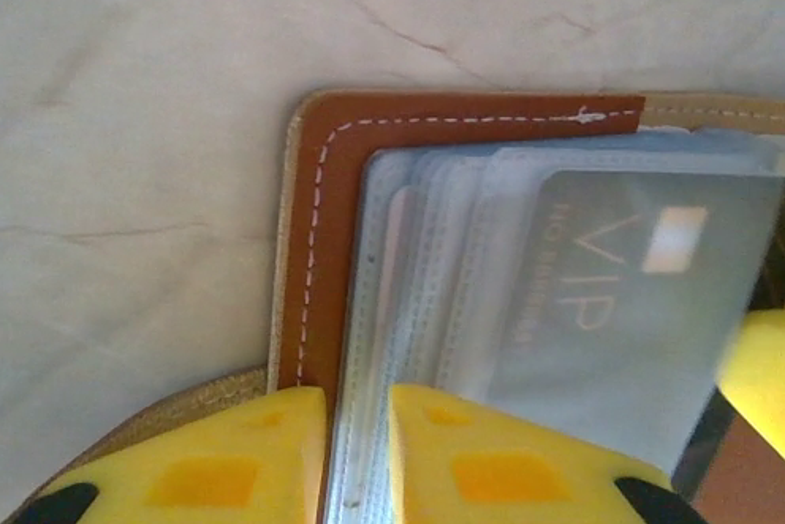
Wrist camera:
does the gripper's pointing line pass within 30 mm of the grey credit card at column 624, row 306
[a] Yes [b] No

[b] No

Camera-to-grey credit card at column 624, row 306 range?
[a] 142 mm [b] 97 mm

[b] 97 mm

